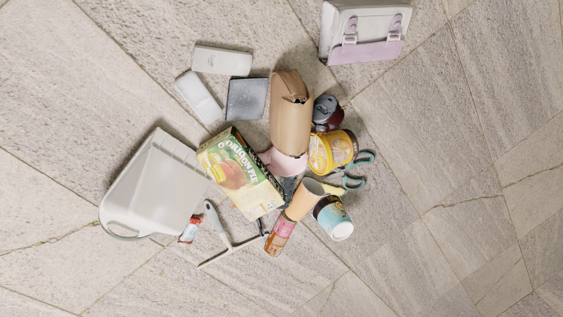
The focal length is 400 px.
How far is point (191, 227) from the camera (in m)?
1.13
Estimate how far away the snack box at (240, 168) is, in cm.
102.5
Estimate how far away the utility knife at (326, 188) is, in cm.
124.5
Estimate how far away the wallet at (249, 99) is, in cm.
97.0
